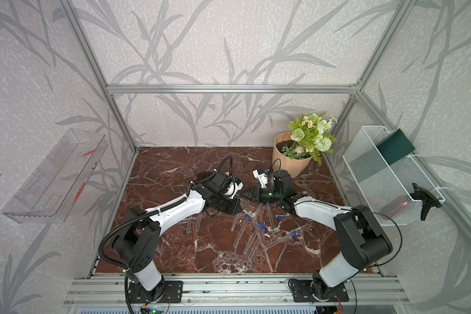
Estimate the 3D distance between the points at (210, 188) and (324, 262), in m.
0.578
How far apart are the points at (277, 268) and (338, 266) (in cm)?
29.6
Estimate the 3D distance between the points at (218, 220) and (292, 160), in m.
0.445
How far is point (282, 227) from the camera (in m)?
0.915
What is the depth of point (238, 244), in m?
0.864
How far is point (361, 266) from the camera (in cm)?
45.7
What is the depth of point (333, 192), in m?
1.038
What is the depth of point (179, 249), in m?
0.857
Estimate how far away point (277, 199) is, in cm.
76.9
